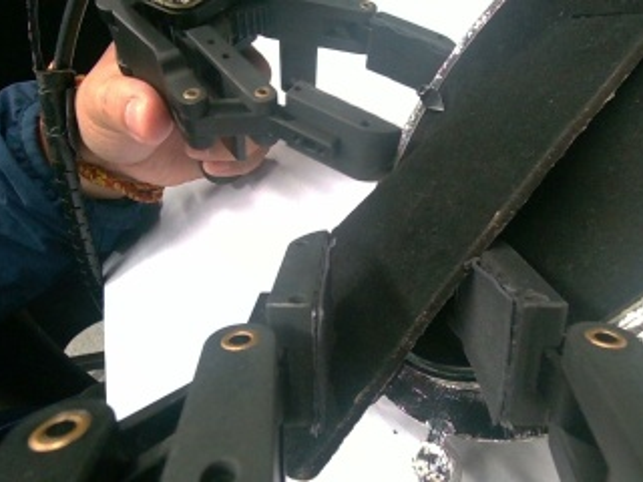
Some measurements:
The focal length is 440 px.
Operator: Quick check: how far is the flat black strap @ column 495, row 181 from the point at column 167, row 332? In inches, please.
Robot: 7.5 in.
Operator: Calculate the distance from the point at column 254, row 348 to the point at column 334, row 430. In inches, please.
Robot: 1.1 in.
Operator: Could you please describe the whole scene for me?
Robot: Two black jaws in the foreground sit on either side of a long, flat black strip that runs diagonally across the view. At the upper left, someone in a blue sleeve with a woven bracelet is holding another black gripper. A plain white surface lies behind them.
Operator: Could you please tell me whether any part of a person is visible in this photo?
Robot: Yes, a hand is visible.
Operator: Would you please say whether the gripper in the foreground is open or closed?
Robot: The gripper is open, with its two jaws apart on either side of a flat black strip.
Operator: Check if the flat black strap @ column 495, row 181 is closer to camera than the point at column 159, row 169. Reply YES or NO.
Robot: YES.
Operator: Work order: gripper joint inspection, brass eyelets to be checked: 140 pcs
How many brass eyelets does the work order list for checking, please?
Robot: 140 pcs
